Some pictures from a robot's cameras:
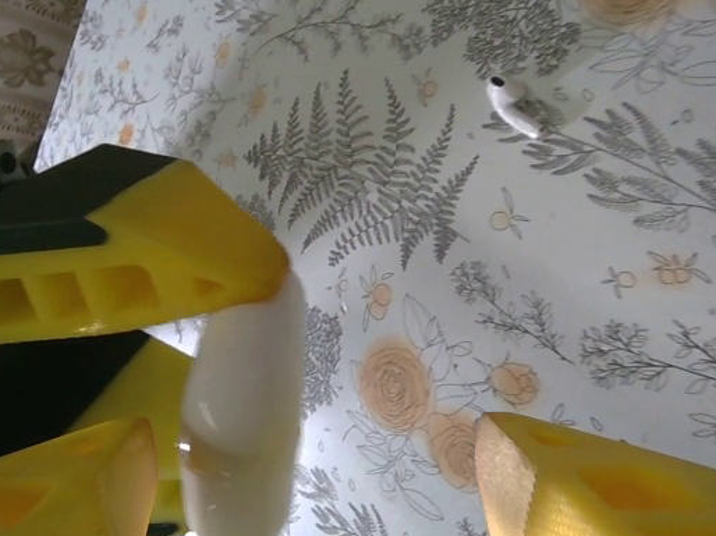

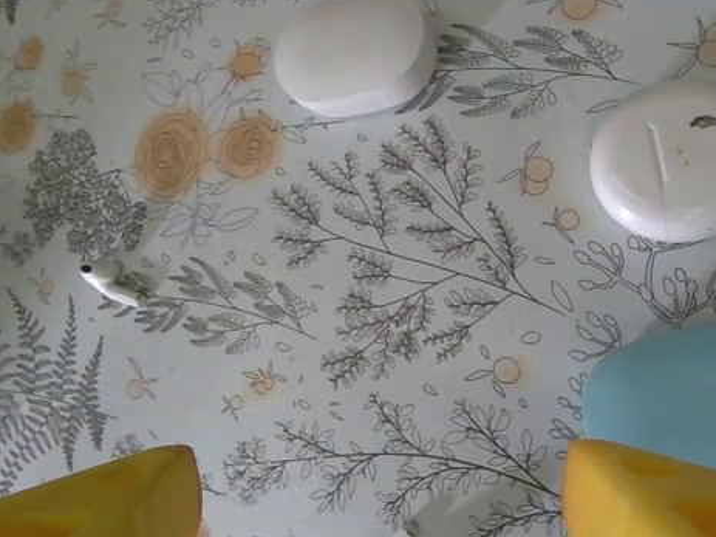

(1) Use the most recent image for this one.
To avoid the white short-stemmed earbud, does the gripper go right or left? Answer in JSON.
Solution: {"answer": "right"}
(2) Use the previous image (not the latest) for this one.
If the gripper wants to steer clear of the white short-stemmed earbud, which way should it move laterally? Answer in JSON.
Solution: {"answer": "left"}
